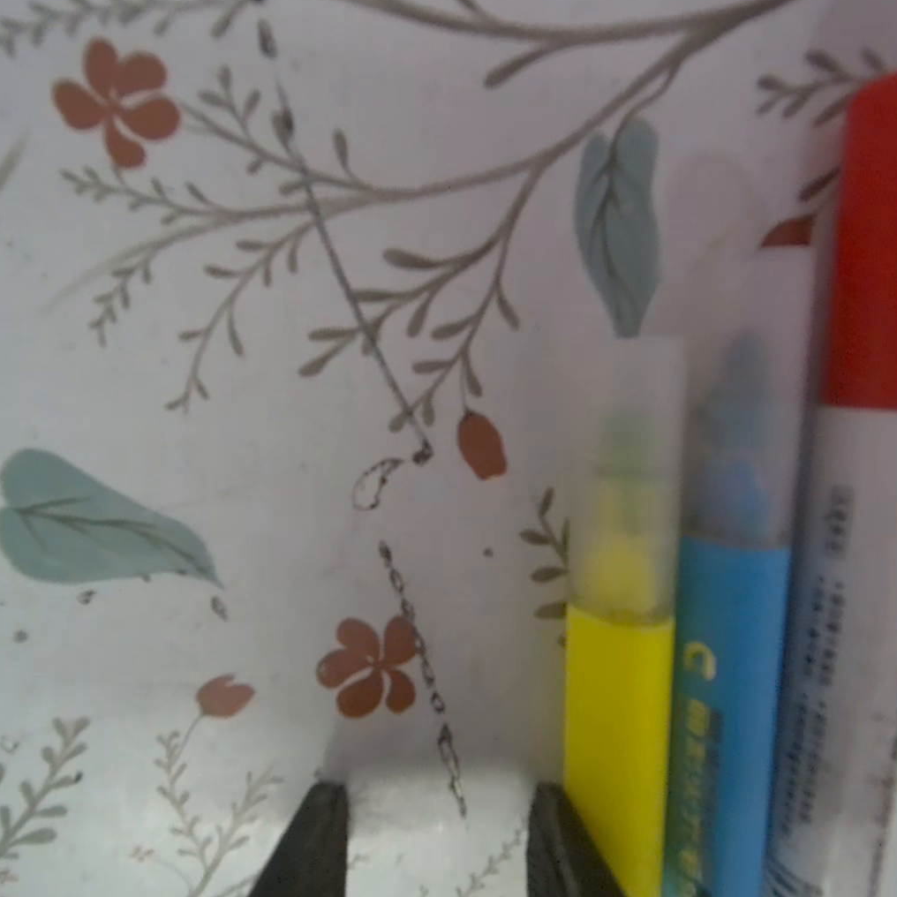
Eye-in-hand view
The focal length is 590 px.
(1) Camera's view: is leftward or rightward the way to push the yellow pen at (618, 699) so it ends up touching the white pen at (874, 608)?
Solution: Rightward.
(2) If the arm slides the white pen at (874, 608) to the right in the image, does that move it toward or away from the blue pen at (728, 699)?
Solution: Away from.
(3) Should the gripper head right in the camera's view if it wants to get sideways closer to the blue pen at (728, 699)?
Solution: Yes.
